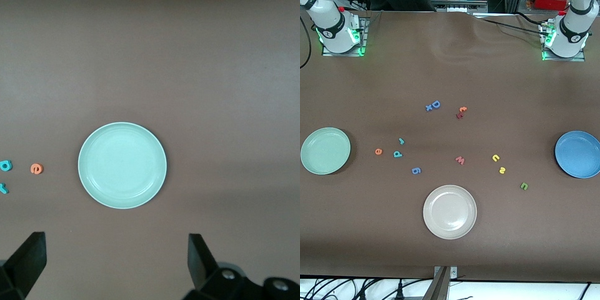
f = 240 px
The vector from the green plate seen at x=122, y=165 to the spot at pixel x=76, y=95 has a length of 19 cm.
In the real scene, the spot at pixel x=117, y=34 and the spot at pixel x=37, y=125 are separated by 27 cm, point to point.
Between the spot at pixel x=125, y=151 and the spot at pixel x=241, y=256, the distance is 38 cm.
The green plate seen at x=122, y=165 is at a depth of 56 cm.
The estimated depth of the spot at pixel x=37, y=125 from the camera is 55 cm.
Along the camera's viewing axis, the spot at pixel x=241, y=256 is 60 cm out.
